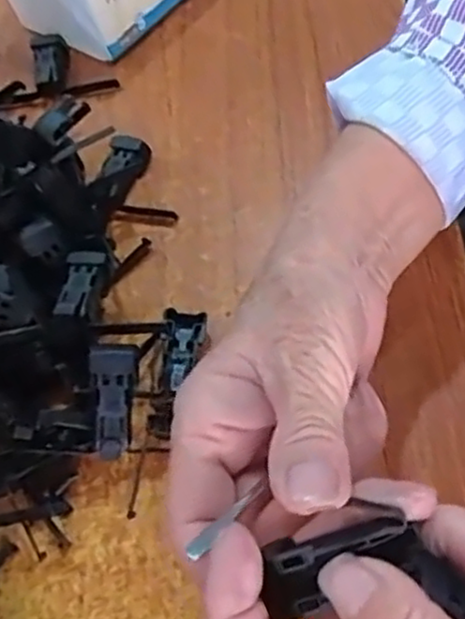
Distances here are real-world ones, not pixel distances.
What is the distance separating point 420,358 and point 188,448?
5.68 inches

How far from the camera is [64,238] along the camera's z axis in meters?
0.36

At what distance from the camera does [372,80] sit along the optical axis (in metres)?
0.29

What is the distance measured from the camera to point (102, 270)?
0.35 meters

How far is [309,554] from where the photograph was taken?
19.5cm

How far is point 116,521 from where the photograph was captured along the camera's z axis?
313 millimetres

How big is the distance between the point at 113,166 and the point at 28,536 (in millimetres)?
207

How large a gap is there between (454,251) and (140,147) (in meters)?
0.19

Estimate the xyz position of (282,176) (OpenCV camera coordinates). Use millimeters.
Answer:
(31, -76, 401)

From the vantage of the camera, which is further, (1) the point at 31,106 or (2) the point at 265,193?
(1) the point at 31,106

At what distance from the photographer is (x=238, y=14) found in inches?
18.87

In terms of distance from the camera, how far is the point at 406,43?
0.30 meters

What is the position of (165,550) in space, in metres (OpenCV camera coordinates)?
(-0.027, 0.103, 0.300)

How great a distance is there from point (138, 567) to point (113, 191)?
7.93 inches

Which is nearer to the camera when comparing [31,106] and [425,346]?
[425,346]

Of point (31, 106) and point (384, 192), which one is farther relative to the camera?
point (31, 106)

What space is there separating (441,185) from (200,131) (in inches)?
7.68

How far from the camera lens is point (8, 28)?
1.675ft

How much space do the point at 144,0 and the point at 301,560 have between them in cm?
38.9

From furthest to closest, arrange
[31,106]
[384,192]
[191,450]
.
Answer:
[31,106] → [384,192] → [191,450]

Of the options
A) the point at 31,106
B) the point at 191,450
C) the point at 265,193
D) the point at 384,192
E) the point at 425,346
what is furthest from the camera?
the point at 31,106

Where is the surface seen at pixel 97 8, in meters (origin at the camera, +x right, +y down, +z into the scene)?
(-0.078, -0.183, 0.445)

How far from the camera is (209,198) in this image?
0.40 m
